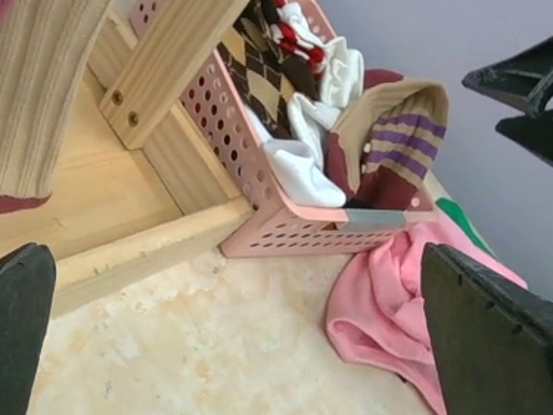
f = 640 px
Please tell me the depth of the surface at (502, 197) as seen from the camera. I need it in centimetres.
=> Roughly 88 centimetres
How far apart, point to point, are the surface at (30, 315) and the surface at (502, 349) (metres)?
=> Roughly 0.09 metres
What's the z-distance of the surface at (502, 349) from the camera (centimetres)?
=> Roughly 11 centimetres
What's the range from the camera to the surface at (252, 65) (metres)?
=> Roughly 0.52 metres
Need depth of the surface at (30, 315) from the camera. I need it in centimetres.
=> Roughly 13 centimetres
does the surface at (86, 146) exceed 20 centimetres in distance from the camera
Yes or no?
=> Yes
